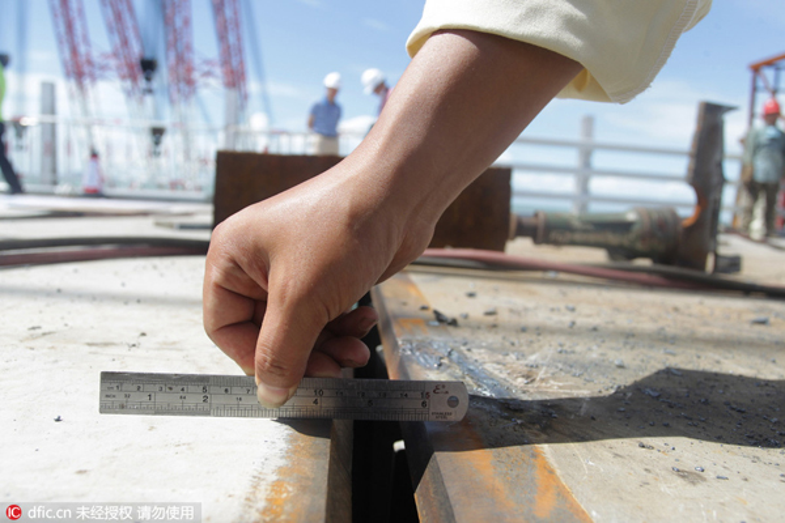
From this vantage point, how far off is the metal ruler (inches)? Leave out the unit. 12.5
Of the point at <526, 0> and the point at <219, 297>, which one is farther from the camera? point at <219, 297>
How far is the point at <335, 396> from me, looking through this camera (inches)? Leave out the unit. 12.4
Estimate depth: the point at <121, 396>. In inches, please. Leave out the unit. 12.1
